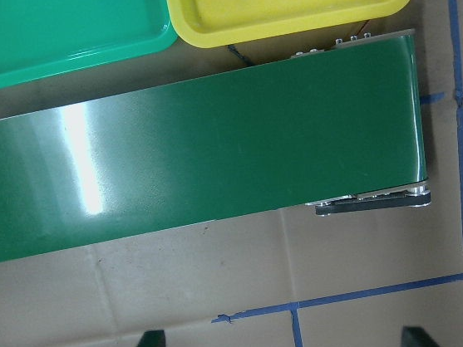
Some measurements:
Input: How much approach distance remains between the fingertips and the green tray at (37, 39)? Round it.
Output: 0.30 meters
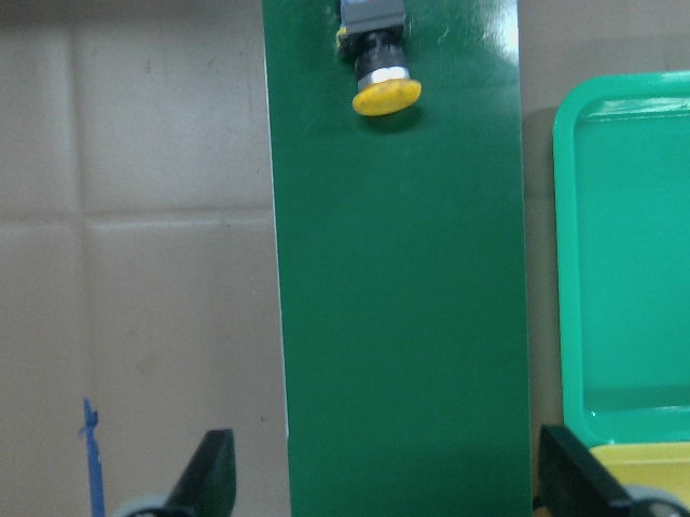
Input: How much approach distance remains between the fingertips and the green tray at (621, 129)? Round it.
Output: 0.21 meters
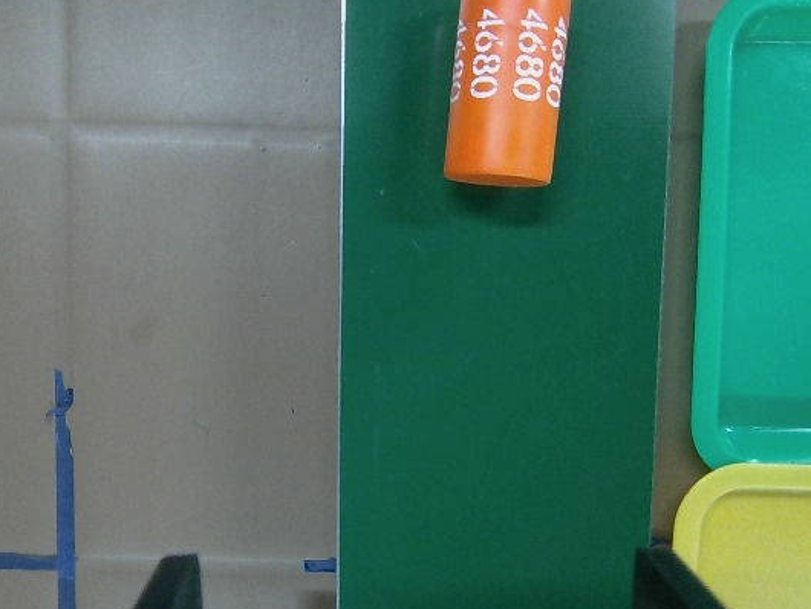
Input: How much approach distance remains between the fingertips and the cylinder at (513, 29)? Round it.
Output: 0.13 meters
